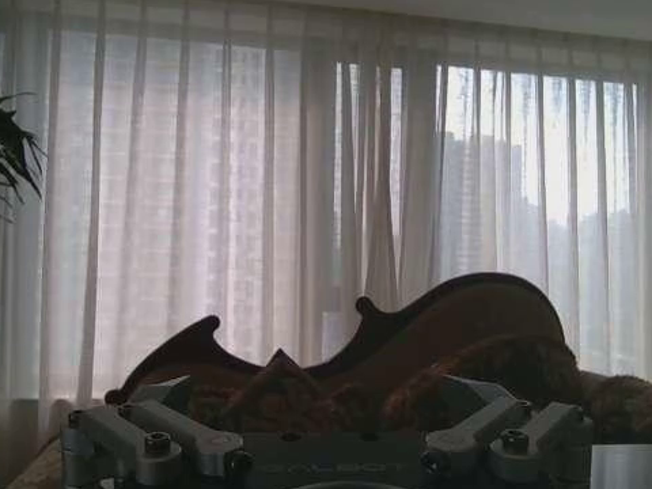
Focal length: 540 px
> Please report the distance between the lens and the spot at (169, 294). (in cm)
around 235.8 cm
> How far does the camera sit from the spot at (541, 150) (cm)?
around 283.4 cm
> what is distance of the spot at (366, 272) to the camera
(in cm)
around 257.6 cm
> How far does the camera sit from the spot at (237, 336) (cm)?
around 241.1 cm
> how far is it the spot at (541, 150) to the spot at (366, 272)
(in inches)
around 44.7 in
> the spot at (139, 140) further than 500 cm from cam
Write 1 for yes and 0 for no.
0
